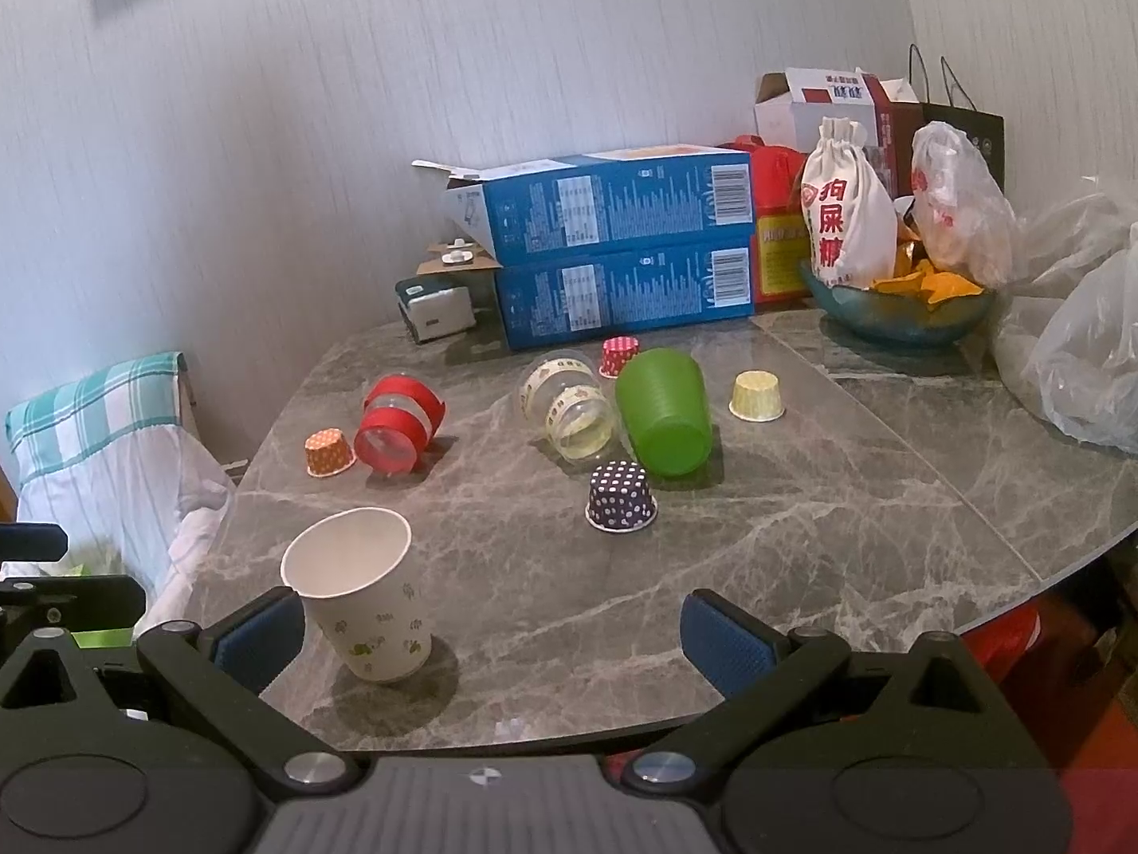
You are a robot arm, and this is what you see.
> If the photo were rotated 90 degrees clockwise, would the green cup at (661, 397) appear below or above the red-banded jar?
below
> With the photo rotated by two full turns, is the orange baking cup at (330, 454) to the left or right of the green cup at (661, 397)?
left
